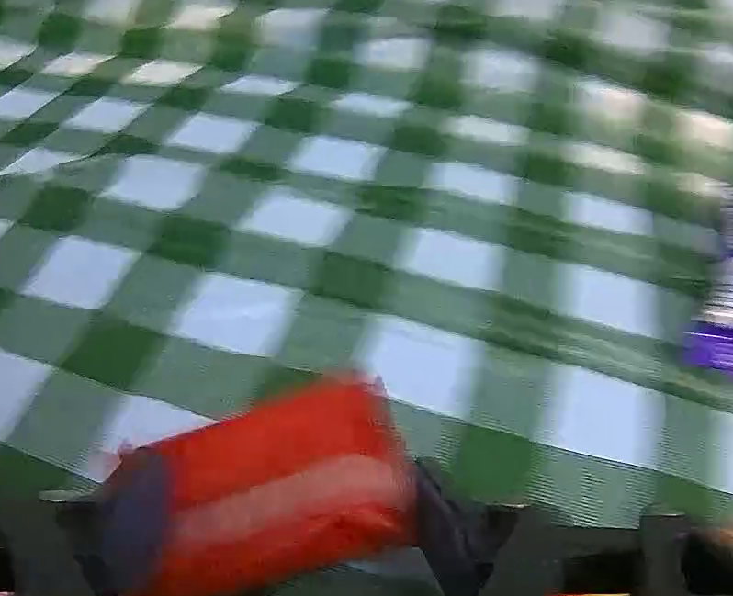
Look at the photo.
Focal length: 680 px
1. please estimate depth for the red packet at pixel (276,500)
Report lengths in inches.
~4.9 inches.
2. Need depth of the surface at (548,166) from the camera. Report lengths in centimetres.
~29.4 centimetres.
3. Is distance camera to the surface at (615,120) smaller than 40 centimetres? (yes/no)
Yes.
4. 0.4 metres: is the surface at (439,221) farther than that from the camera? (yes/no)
No.
